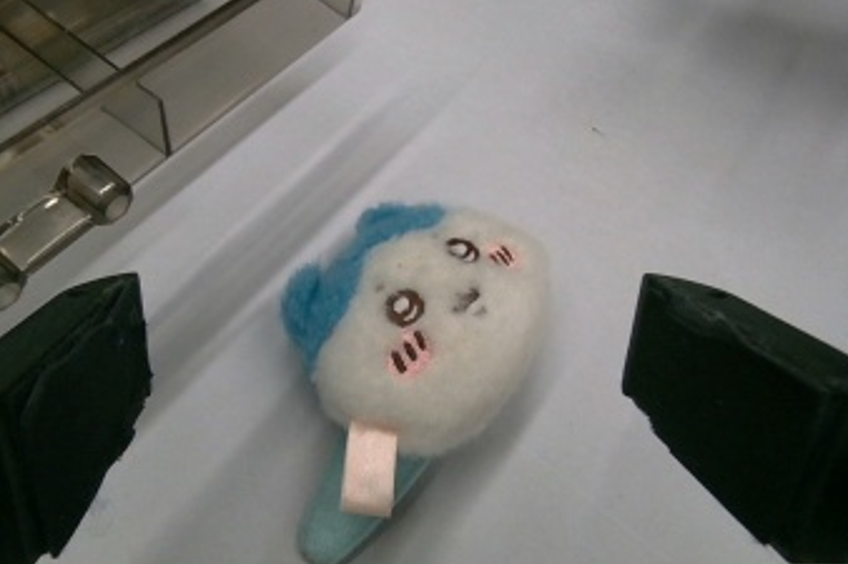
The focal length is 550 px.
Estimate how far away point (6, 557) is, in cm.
6.3
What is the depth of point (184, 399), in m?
0.132
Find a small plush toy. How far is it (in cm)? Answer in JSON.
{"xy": [412, 319], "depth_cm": 11.3}
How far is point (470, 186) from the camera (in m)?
0.177
